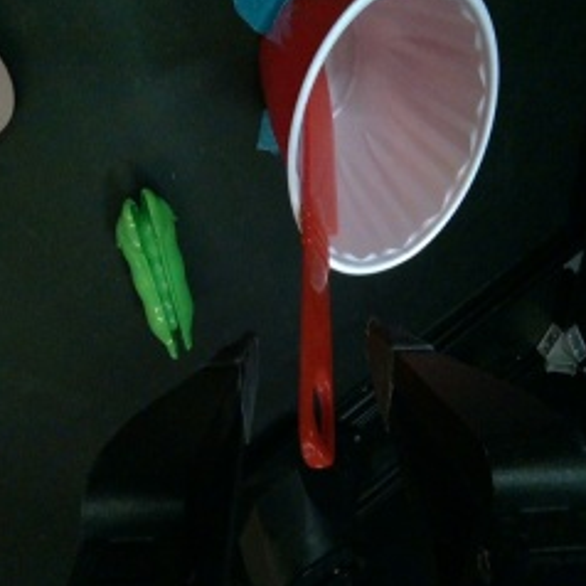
The camera is separated from the spot at (535,84) by 340 millimeters.
Measured point to point, the knife at pixel (313,281) and the cup at pixel (395,121) are 120 millimeters apart.
The estimated depth of the spot at (77,459) from the camera is 315 millimeters.
The straight-line distance between the spot at (535,84) and the spot at (77,459) is 461 millimeters.
